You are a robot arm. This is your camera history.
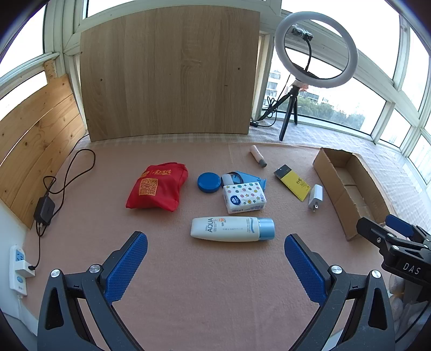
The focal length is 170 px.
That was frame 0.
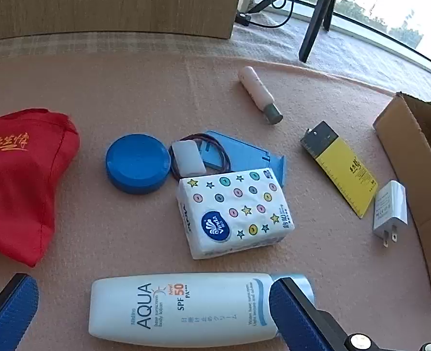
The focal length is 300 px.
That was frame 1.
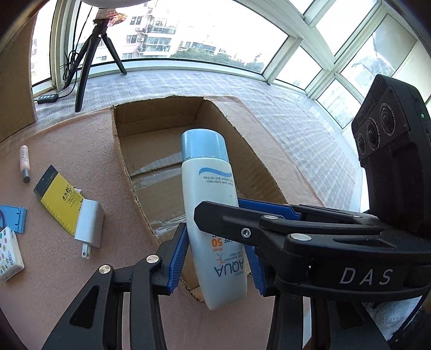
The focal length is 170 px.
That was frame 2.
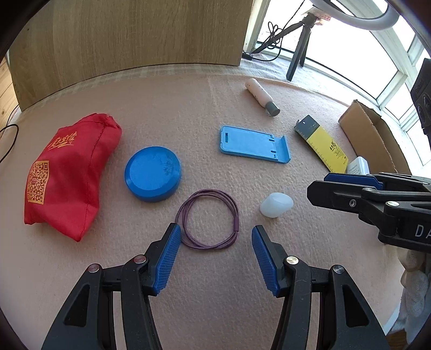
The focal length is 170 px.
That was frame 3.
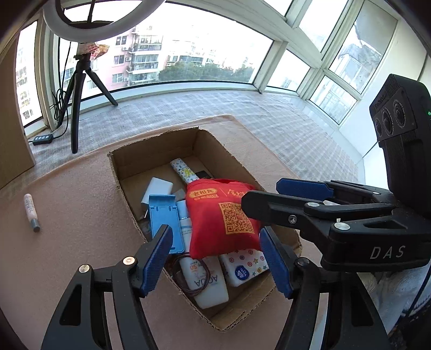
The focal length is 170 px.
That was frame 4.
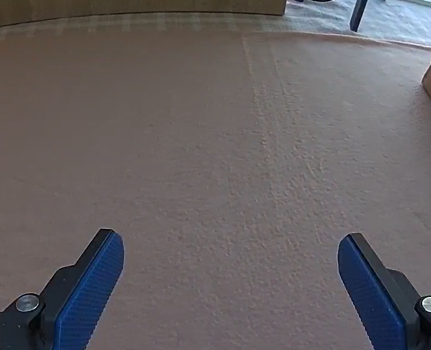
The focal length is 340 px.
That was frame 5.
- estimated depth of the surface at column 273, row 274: 0.249m.
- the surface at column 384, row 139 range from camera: 0.333m.
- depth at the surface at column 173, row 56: 0.380m.
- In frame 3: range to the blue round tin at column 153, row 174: 0.129m.
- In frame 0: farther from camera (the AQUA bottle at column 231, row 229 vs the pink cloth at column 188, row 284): The AQUA bottle.
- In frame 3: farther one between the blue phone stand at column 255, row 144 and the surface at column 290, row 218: The blue phone stand at column 255, row 144.
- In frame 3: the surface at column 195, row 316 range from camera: 0.098m.
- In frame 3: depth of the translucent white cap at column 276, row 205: 0.123m.
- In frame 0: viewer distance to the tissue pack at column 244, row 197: 0.311m.
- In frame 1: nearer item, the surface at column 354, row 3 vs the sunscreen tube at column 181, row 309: The sunscreen tube at column 181, row 309.
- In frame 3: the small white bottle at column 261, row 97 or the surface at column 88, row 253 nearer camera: The surface at column 88, row 253.
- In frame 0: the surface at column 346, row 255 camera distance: 0.254m.
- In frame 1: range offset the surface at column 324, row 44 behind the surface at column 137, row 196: 0.262m.
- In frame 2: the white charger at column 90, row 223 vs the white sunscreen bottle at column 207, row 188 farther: The white charger.
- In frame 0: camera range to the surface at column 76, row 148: 0.430m.
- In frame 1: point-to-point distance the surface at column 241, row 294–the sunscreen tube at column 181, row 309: 0.038m.
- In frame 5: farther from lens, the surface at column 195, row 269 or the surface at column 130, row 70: The surface at column 130, row 70.
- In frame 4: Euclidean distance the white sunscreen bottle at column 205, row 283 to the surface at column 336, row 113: 1.588m.
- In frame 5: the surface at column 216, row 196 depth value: 0.284m.
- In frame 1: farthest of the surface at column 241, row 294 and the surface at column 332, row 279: The surface at column 332, row 279.
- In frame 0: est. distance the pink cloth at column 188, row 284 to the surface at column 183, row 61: 0.510m.
